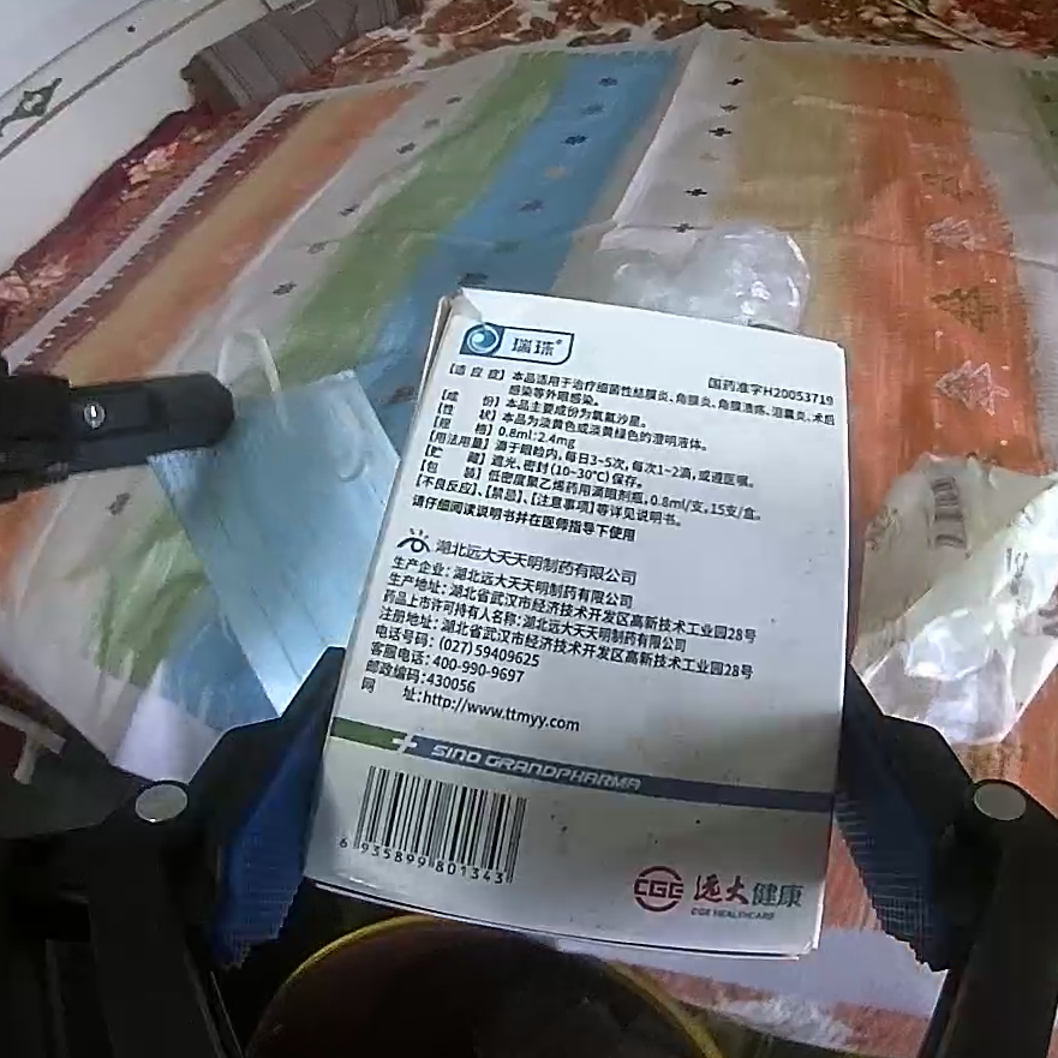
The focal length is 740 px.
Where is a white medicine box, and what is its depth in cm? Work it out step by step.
Pixel: (599, 625)
Opposite edges: (365, 587), (845, 661)
Size in pixels = √((845 - 365)² + (661 - 587)²) = 486 px
Actual size ≈ 6.9 cm
Distance from the camera = focal length × actual size / size in pixels = 740 × 6.9 / 486 = 10.5 cm
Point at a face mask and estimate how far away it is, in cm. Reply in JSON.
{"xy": [300, 541], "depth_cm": 16.4}
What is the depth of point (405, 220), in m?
0.610
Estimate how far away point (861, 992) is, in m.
0.215
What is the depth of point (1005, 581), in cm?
23.3
